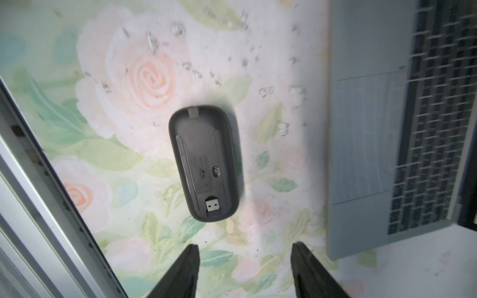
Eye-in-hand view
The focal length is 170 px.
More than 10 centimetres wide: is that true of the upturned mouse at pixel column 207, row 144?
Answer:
Nope.
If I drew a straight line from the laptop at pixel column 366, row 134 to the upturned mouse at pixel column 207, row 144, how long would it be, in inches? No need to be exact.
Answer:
Approximately 7 inches.
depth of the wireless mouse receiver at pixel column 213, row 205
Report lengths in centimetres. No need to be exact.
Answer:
It's about 17 centimetres away.
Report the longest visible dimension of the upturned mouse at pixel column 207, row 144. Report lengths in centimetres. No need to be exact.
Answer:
Estimated 11 centimetres.
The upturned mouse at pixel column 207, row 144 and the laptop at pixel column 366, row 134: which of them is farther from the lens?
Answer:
The laptop, by depth.
